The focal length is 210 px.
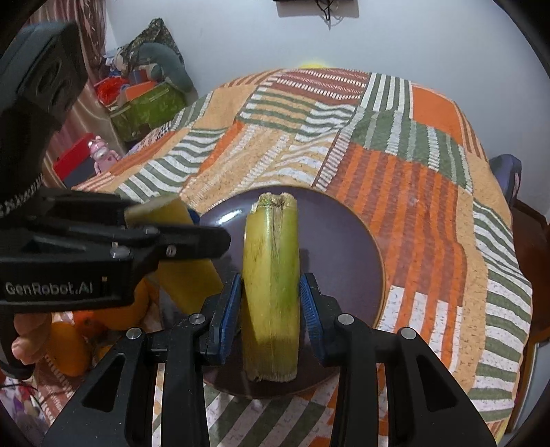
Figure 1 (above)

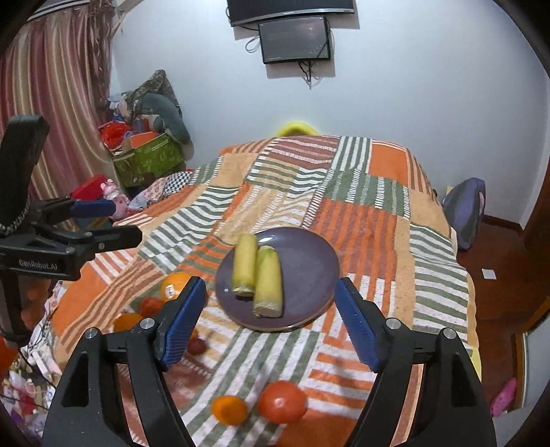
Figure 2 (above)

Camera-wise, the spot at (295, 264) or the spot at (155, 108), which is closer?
spot at (295, 264)
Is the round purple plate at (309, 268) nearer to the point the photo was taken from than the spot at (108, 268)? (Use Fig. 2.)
Yes.
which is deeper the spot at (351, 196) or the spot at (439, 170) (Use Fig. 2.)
spot at (439, 170)
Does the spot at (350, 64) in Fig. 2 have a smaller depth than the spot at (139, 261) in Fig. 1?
No.
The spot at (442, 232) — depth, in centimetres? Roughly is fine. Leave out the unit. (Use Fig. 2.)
36
